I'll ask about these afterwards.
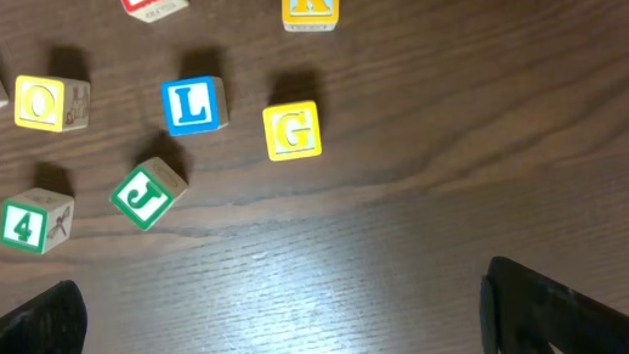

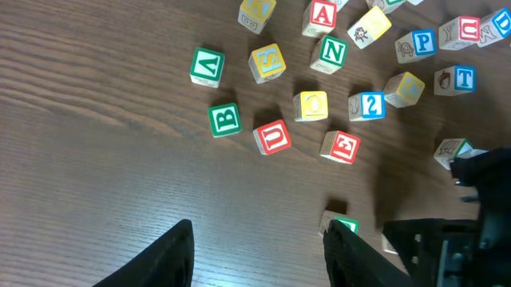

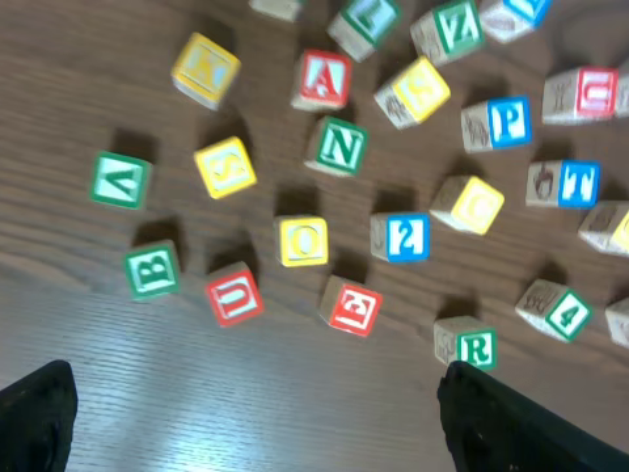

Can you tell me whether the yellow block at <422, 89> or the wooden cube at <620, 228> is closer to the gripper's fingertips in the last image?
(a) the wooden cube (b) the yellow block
(b)
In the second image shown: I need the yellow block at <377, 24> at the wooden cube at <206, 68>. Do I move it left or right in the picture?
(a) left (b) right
(a)
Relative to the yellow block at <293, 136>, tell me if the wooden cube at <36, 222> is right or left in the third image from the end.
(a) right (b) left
(b)
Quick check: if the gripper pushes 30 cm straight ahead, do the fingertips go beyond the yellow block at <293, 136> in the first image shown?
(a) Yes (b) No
(a)
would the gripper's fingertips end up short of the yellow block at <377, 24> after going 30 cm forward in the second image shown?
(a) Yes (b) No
(b)
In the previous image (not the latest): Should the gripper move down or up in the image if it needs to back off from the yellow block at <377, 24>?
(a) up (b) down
(b)
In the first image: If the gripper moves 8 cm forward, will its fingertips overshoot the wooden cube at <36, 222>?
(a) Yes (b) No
(b)
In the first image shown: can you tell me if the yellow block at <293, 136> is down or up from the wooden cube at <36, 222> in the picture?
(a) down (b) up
(b)
